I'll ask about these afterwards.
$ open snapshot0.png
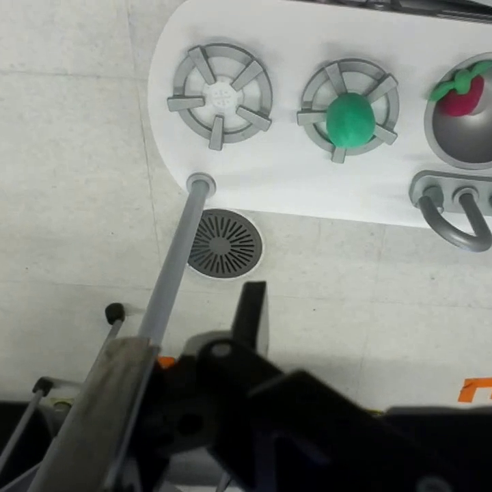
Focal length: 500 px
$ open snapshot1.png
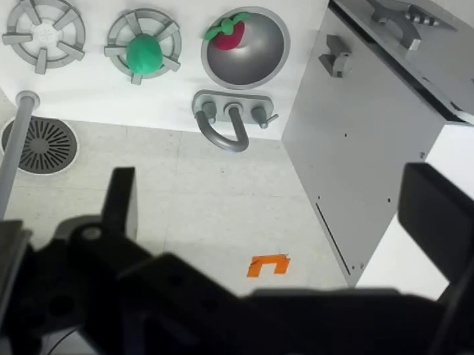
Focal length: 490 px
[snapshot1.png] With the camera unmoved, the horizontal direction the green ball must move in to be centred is right.
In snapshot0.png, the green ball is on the right.
